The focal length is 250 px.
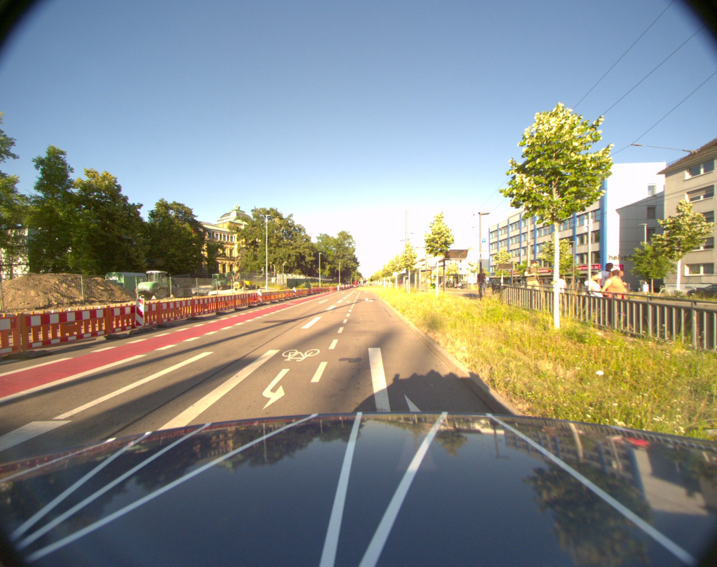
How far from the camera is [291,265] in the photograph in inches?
2702

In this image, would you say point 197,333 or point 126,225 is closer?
point 197,333

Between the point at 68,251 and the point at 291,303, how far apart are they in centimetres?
3085

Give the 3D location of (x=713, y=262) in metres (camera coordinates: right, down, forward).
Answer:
(37.49, -2.51, 26.71)

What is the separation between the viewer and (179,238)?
4336cm

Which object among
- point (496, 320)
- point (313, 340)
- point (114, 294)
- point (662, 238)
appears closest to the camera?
point (313, 340)

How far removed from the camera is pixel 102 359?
6297 millimetres

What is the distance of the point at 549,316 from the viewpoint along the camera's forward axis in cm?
671

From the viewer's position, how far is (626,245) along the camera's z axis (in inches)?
1518

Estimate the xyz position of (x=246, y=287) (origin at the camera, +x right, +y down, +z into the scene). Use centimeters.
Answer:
(-1674, 15, 3701)

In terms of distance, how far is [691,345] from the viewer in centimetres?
435

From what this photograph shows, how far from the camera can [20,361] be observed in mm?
6044

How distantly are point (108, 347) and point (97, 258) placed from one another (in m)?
41.4

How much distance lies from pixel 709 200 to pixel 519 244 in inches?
1309

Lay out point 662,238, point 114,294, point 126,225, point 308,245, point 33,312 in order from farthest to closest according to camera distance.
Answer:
point 308,245
point 126,225
point 114,294
point 662,238
point 33,312

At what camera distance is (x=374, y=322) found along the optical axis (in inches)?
411

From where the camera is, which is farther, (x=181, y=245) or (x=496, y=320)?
(x=181, y=245)

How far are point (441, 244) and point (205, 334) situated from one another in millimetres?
12799

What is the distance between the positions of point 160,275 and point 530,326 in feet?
94.6

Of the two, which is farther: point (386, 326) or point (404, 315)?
point (404, 315)

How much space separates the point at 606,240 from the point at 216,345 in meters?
53.1

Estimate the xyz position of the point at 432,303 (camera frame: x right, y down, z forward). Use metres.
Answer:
(4.35, 1.02, 15.03)

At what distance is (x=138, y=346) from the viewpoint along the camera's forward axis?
7.63 m
